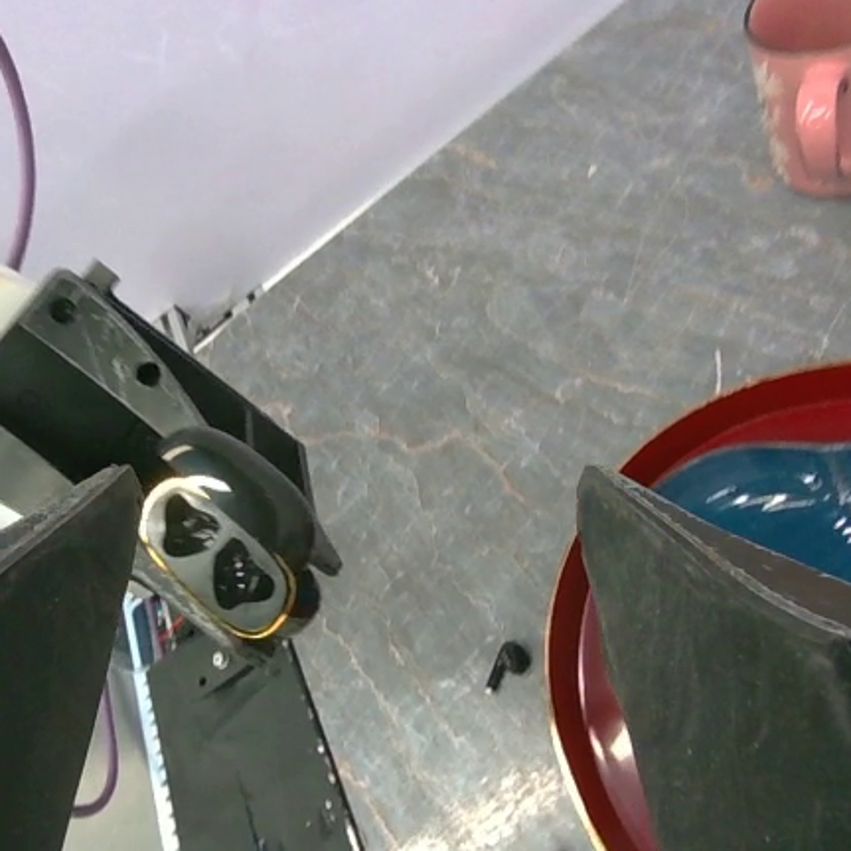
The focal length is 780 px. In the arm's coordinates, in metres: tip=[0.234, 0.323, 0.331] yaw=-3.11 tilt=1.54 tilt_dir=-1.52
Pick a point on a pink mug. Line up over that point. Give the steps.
Pink mug: at (838, 22)
Spot straight below the gripper: (683, 776)
Offset right in the picture ≈ 0.194 m
Offset up in the picture ≈ 0.348 m
Picture right, in the arm's axes = (cos(yaw), sin(yaw)) = (cos(-3.11), sin(-3.11)) = (-1.000, -0.032)
Picture up, in the arm's axes = (-sin(yaw), cos(yaw)) = (0.032, -1.000)
Move = offset right · picture right + offset up · picture up = 0.194 · (-1.000, -0.032) + 0.348 · (0.032, -1.000) = (-0.183, -0.354) m
Target = tip + move = (0.234, 0.323) + (-0.183, -0.354) = (0.051, -0.031) m
Length of the move = √((-0.183)² + (-0.354)²) = 0.399 m
Lined up to begin with (within 0.02 m)? 0.399 ≥ 0.02, so no
